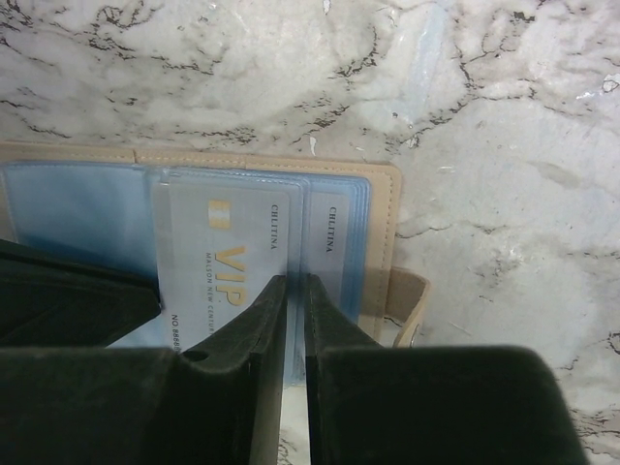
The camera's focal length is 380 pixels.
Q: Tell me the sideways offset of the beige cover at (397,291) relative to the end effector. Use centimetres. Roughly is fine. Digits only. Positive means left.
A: -4
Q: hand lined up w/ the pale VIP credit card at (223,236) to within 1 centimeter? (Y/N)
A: N
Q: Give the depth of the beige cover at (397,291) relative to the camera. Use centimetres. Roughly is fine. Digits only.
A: 15
